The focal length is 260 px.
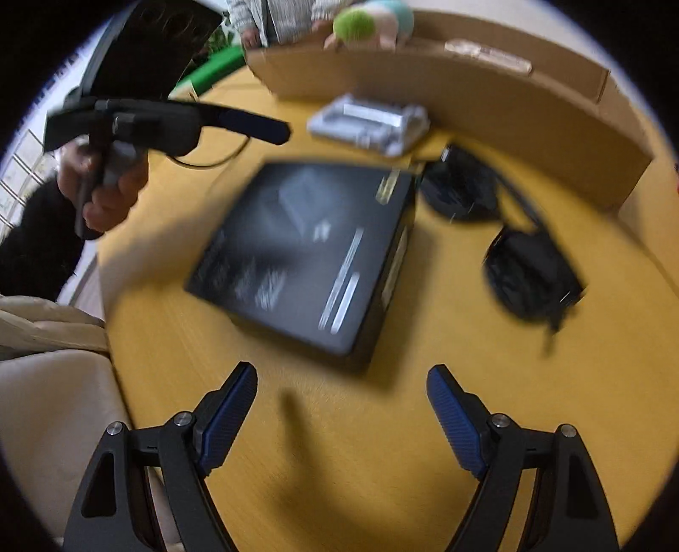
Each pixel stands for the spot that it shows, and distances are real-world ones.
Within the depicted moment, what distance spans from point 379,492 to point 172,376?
0.154 meters

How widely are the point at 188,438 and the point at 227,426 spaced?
0.055ft

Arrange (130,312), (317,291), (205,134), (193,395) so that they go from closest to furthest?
(317,291)
(193,395)
(130,312)
(205,134)

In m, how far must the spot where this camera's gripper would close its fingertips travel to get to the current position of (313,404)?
0.026

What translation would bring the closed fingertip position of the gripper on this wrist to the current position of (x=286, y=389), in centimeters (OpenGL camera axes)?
(-3.1, -1.5, -0.3)

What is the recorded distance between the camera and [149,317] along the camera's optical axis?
0.180 meters

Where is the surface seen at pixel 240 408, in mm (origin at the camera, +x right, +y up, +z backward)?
(-40, -46, -92)

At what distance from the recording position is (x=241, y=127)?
0.140 meters

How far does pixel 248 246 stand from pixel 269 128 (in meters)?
0.089

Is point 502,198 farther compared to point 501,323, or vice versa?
point 502,198

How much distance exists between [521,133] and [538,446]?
177 millimetres

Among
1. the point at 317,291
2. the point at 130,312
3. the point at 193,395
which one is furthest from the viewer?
the point at 130,312

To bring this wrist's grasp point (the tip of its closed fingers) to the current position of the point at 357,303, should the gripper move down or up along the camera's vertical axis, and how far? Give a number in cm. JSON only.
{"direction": "up", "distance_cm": 3.3}

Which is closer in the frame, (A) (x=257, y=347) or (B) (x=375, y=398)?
(B) (x=375, y=398)

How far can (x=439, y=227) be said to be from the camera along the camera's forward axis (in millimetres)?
148

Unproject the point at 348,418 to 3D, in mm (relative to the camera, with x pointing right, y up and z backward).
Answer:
(3, -62, -120)

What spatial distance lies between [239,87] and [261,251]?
483 mm

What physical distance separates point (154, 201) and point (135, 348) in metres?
0.193

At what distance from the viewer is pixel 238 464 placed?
121 millimetres

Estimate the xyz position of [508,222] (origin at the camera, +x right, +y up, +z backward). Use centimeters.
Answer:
(10.6, 4.5, -13.8)

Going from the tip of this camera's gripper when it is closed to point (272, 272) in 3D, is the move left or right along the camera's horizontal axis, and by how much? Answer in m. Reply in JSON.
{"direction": "left", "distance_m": 0.032}

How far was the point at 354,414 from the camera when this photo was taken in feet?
0.394

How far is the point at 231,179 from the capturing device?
218 mm

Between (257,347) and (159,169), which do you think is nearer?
(257,347)

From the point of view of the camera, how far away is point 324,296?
0.105m

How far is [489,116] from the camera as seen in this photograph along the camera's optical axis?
0.414 feet

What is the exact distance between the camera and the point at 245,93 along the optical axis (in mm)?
333
